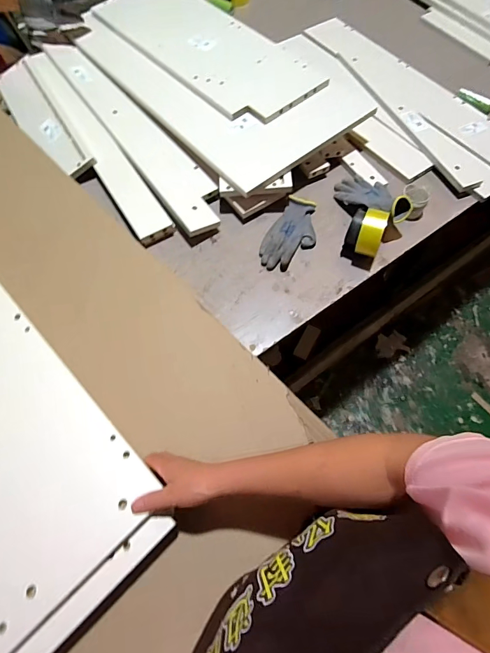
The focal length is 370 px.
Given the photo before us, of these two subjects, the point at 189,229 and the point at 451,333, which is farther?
the point at 451,333

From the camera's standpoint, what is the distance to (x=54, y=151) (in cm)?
87.1

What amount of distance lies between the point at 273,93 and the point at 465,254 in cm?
107.1

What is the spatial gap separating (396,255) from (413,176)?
25.1 cm

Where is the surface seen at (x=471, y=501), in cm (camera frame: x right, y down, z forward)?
(14.8, 11.4, 24.5)

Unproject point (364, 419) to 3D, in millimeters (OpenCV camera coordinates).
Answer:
(451, 349, 1400)

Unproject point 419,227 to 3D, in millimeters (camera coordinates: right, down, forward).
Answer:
(403, -230, 846)

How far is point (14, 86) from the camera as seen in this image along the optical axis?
988 mm

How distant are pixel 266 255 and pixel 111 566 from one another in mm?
601

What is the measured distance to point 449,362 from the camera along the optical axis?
1482mm

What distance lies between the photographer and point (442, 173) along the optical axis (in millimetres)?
901

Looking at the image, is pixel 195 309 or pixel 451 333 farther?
pixel 451 333

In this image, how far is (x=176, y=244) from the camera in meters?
0.833

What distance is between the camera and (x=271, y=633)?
0.817 feet

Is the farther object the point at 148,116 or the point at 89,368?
the point at 148,116

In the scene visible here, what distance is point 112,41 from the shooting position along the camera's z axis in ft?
3.381

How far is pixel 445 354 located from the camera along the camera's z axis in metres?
1.502

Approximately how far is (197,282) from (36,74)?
0.786m

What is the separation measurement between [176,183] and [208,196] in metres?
0.081

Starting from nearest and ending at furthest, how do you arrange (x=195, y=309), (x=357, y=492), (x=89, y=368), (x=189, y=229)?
(x=357, y=492) → (x=89, y=368) → (x=195, y=309) → (x=189, y=229)

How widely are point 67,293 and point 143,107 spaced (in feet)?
1.911

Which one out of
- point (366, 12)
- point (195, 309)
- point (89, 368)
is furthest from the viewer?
point (366, 12)

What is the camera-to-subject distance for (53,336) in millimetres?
599
